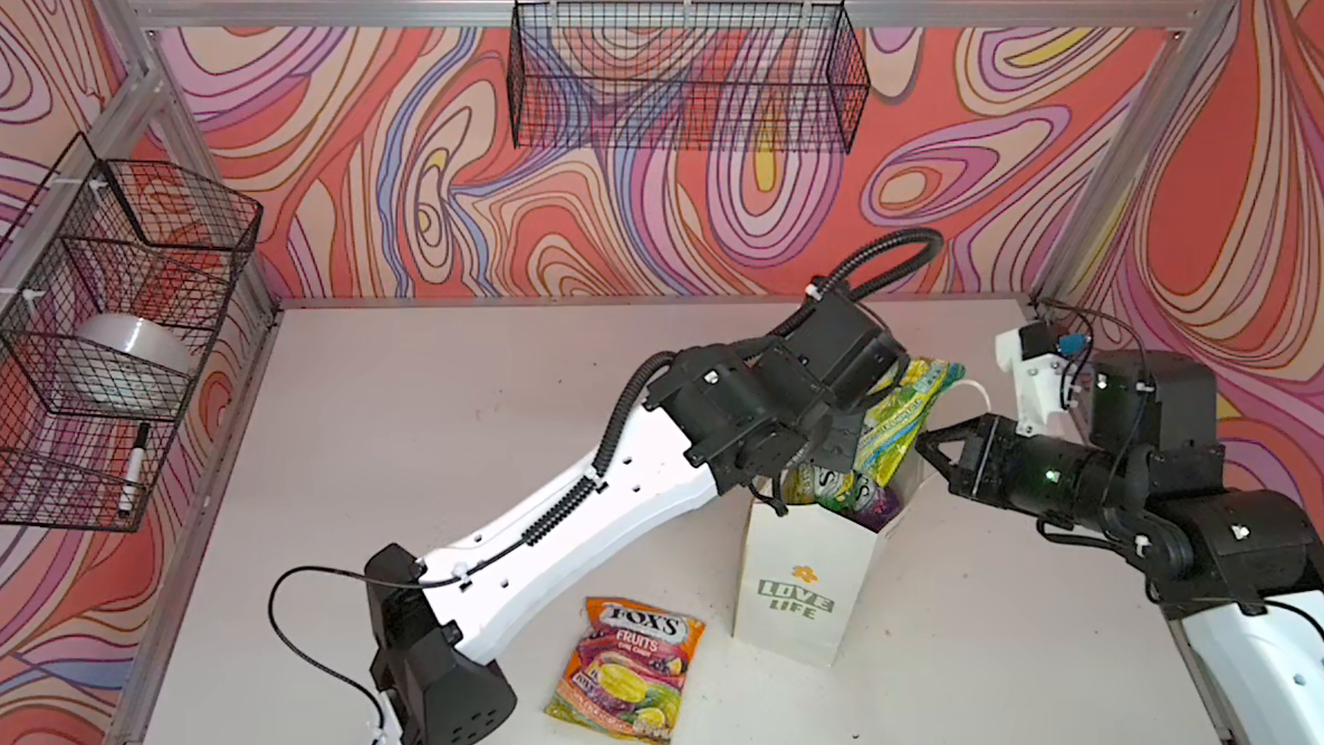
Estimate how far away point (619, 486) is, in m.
0.48
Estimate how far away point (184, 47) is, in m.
0.96
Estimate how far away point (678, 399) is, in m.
0.50
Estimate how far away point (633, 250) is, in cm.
122.6
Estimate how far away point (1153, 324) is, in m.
1.04
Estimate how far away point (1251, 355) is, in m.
0.87
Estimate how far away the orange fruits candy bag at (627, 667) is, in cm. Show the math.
Opposite edges: (569, 650), (685, 684)
True size: about 12.5 cm
Size in the image = sqrt((685 - 569)^2 + (684 - 650)^2) = 121 px
Focal length: about 820 px
Depth = focal length * true size / size in the image = 820 * 12.5 / 121 = 84.7 cm
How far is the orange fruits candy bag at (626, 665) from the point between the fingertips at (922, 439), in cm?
37.9
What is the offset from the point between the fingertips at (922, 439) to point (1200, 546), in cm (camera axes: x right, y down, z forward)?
6.2, 4.1, -25.4
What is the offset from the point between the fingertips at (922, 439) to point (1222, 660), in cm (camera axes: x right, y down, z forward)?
7.3, 10.4, -25.5
